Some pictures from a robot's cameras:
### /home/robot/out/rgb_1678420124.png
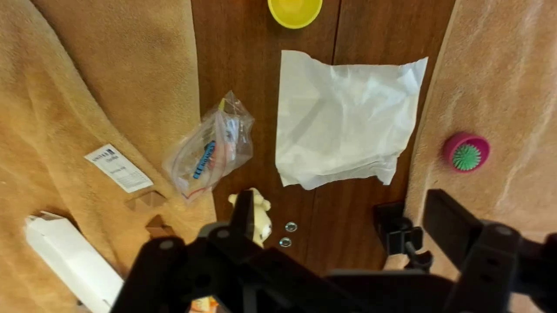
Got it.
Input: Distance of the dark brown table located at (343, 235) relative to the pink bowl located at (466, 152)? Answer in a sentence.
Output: The real-world distance between the pink bowl located at (466, 152) and the dark brown table located at (343, 235) is approximately 23.8 cm.
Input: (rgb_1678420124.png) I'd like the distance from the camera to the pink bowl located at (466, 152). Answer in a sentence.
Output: Looking through the camera, the pink bowl located at (466, 152) is about 46.0 cm away.
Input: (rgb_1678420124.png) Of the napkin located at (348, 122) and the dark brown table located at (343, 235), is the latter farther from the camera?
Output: yes
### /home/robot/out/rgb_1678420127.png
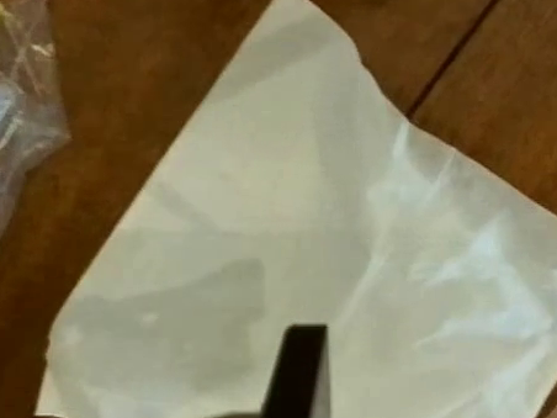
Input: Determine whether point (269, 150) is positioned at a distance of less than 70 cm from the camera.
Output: yes
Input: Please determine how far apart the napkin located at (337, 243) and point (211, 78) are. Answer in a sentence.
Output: The distance separating the napkin located at (337, 243) and point (211, 78) is roughly 8.3 cm.
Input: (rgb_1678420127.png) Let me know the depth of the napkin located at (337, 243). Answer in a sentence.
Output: The depth of the napkin located at (337, 243) is 37.1 cm.
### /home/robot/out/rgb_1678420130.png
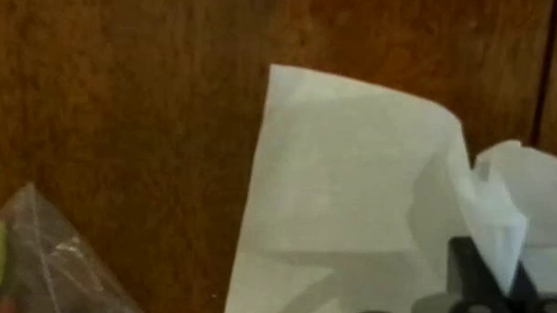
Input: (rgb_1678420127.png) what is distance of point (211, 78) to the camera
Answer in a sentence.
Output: Point (211, 78) lies at roughly 35.0 cm from the camera.
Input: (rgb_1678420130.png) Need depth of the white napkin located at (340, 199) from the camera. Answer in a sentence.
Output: As far as I can tell, the white napkin located at (340, 199) is 18.7 cm from the camera.
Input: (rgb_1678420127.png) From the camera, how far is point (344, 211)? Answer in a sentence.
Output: Measured from the camera, point (344, 211) is 36.6 cm away.
